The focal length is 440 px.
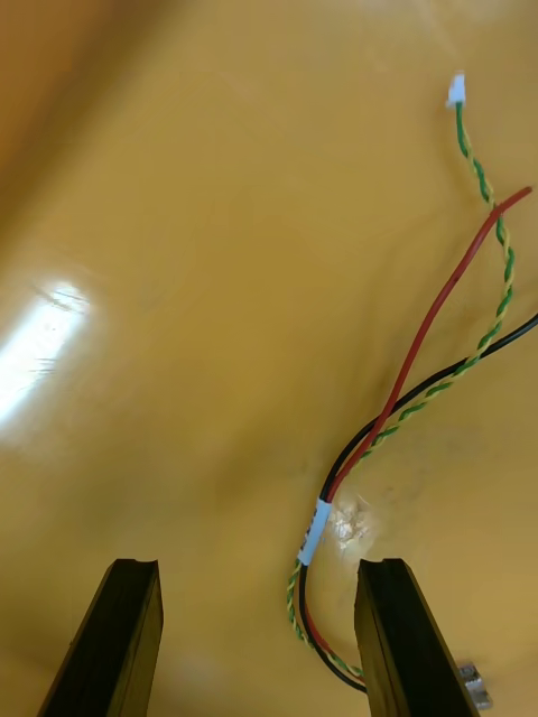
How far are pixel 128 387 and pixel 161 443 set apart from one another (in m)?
0.020

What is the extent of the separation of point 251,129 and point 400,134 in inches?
1.39

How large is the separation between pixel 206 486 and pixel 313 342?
0.181ft

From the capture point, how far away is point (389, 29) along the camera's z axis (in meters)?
0.097

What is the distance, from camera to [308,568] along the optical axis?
0.475 feet

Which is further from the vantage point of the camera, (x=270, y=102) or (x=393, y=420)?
(x=393, y=420)

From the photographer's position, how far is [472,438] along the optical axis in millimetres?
129

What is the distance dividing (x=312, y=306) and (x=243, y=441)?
0.145 feet

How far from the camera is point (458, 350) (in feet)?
0.396

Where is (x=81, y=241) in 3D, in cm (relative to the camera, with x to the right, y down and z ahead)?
(-4.5, -3.0, 11.2)

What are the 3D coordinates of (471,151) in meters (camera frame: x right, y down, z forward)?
(0.051, -0.049, 0.105)

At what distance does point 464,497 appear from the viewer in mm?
136

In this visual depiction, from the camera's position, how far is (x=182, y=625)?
153 millimetres

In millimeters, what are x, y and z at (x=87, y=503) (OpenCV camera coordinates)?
(-53, 45, 137)

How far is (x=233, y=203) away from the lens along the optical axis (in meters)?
0.109

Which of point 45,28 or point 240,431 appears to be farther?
point 240,431

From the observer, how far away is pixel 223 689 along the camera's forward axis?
0.536ft

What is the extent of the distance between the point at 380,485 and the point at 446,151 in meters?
0.093

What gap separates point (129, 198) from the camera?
0.109 m

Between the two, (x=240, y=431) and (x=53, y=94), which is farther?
(x=240, y=431)

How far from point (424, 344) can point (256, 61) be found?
8.1 cm
